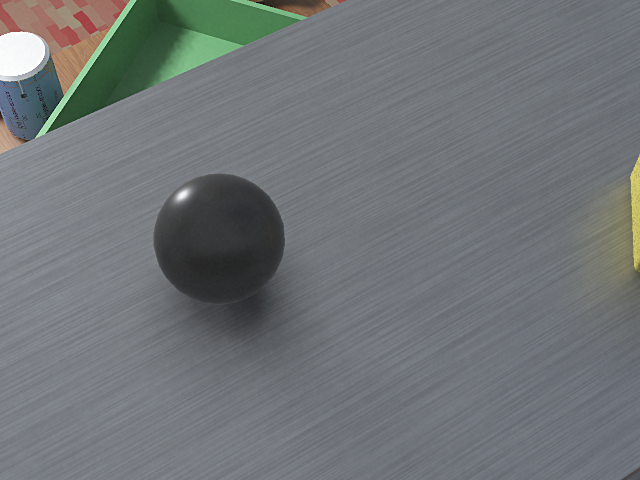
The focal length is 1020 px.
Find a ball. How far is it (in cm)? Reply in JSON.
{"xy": [219, 238], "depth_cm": 41.5}
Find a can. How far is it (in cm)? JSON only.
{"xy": [27, 83], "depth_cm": 111.4}
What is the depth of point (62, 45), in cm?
214.4
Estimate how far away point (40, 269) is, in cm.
46.7
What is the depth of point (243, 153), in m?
0.504
